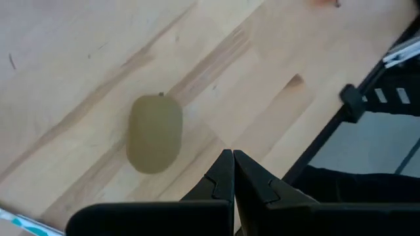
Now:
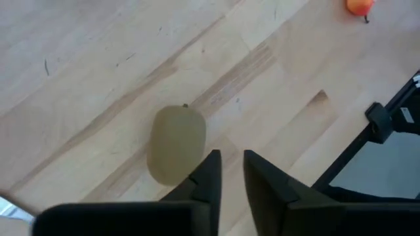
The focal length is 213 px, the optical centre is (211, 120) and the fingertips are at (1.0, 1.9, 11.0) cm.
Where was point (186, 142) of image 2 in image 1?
[163, 130]
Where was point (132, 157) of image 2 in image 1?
[112, 149]
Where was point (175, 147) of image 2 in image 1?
[152, 136]
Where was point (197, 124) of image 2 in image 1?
[174, 113]
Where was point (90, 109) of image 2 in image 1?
[64, 102]
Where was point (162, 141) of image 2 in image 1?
[139, 131]
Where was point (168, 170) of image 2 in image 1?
[148, 160]
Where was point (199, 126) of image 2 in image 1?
[177, 114]
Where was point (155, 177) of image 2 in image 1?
[136, 167]
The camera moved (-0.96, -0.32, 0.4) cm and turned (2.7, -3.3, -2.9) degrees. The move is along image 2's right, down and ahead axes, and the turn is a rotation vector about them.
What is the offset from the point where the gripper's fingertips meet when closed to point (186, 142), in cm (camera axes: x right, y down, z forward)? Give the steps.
In image 1: (163, 130)
Lens distortion: small
Corrected for the turn = (163, 130) rotated by (-2.7, 3.3, 2.9) degrees = (175, 138)
Shift in x = 175 - 186 = -11 px
Pixels from centre = 175 - 211 = -36 px
Depth = (focal length * move right - pixels from centre * move ahead) / shift = (213 * (-0.96) - (-36) * 0.4) / (-11) = (-204.48 - (-14.4)) / (-11) = -190.08 / (-11) = 17.3 cm
Right of the camera = (x - centre x) * depth / focal length = (186 - 211) * 17.3 / 213 = -2.0 cm
Down from the camera = (y - centre y) * depth / focal length = (142 - 120) * 17.3 / 213 = 1.8 cm
From the fingertips = (right, down, depth) - fingertips = (-2.0, 1.8, 17.3) - (1.0, 1.9, 11.0) = (-3.0, -0.1, 6.3) cm
Between the fingers? no
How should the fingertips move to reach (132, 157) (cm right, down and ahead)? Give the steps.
In image 1: (112, 149)
Lens distortion: small
Corrected for the turn = (112, 149) rotated by (-2.7, 3.3, 2.9) degrees = (124, 154)
Shift in x = 124 - 132 = -8 px, too small to triangulate
Estimated depth ≈ 20.2 cm
Right of the camera = (x - centre x) * depth / focal length = (132 - 211) * 20.2 / 213 = -7.5 cm
Down from the camera = (y - centre y) * depth / focal length = (157 - 120) * 20.2 / 213 = 3.5 cm
From the fingertips = (right, down, depth) - fingertips = (-7.5, 3.5, 20.2) - (1.0, 1.9, 11.0) = (-8.5, 1.6, 9.2) cm
Between the fingers? no
